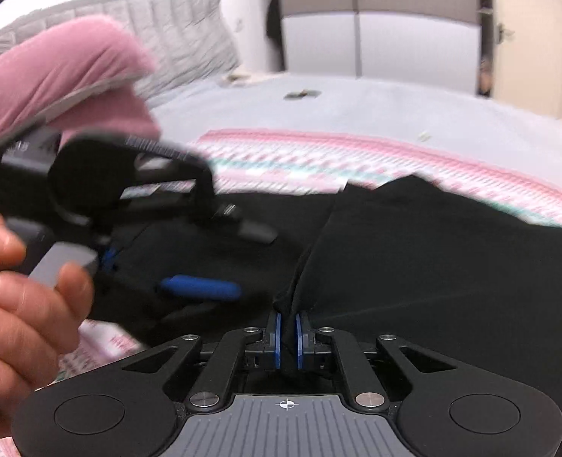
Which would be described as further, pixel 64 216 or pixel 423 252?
pixel 423 252

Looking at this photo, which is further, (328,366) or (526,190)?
(526,190)

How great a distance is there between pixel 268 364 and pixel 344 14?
213.9cm

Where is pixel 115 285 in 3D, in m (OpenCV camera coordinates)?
(-0.108, 0.035, 0.158)

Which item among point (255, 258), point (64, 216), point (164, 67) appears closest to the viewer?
point (64, 216)

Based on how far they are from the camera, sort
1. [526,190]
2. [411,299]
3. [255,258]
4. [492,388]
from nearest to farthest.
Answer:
1. [492,388]
2. [411,299]
3. [255,258]
4. [526,190]

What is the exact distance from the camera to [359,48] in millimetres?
1612

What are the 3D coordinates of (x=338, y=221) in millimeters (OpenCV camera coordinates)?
(47, -6, 228)

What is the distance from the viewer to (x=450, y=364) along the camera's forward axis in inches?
2.45

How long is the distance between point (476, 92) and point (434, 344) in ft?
6.424

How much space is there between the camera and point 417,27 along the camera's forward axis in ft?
4.331

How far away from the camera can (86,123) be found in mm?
383

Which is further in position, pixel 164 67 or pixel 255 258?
pixel 164 67

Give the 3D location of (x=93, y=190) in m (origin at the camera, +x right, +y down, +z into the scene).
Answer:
(-0.097, -0.021, 0.122)

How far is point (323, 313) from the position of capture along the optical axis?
165 millimetres

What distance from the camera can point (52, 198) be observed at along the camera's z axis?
0.112 metres

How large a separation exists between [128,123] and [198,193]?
42.0 centimetres

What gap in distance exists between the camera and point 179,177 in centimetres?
14.2

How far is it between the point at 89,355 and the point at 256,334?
0.196 metres

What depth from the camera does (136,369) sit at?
0.213ft

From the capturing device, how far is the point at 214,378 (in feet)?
0.204

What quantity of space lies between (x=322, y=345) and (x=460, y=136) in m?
0.594

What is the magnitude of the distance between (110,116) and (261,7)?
197.4cm
